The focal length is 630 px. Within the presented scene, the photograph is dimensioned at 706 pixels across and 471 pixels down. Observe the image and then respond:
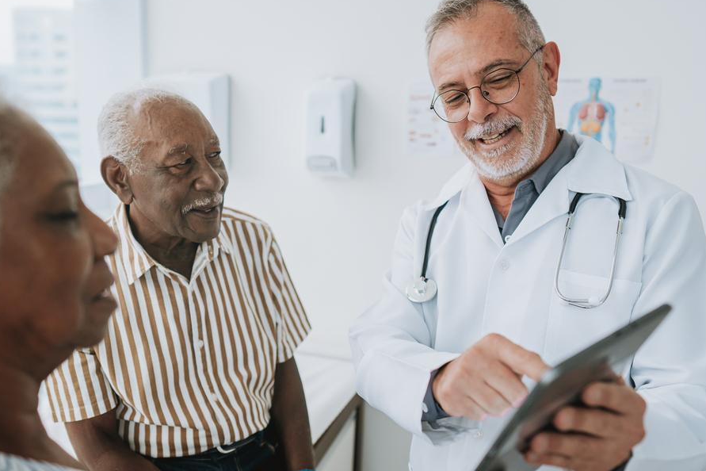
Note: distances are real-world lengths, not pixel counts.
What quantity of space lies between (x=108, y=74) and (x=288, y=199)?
86 centimetres

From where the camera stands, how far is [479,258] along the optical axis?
1.35m

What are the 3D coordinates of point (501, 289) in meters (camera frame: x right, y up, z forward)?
(0.30, -0.11, 1.29)

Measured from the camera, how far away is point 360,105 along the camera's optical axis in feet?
7.05

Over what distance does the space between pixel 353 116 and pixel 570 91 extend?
0.67 m

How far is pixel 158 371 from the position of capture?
4.17 feet

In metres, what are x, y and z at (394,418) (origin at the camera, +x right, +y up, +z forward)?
(0.08, -0.35, 1.22)

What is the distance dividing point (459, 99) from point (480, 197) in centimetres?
21

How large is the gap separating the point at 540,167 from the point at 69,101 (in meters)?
1.89

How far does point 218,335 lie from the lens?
137 centimetres

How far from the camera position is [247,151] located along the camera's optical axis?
2.30 m

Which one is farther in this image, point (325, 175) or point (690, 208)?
point (325, 175)

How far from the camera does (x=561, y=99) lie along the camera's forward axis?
1966mm

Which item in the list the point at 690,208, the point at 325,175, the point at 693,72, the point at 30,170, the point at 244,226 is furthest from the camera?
the point at 325,175

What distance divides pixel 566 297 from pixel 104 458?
3.10ft

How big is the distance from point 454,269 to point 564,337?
0.27 metres

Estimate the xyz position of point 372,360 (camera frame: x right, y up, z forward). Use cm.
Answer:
(4, -25, 127)

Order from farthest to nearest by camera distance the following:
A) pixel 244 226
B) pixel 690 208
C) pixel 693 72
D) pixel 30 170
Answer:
pixel 693 72
pixel 244 226
pixel 690 208
pixel 30 170

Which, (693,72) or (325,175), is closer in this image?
(693,72)

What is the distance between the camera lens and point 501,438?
0.71m

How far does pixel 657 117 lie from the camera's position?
1.91 metres

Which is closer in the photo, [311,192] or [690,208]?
[690,208]

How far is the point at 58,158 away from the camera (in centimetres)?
62
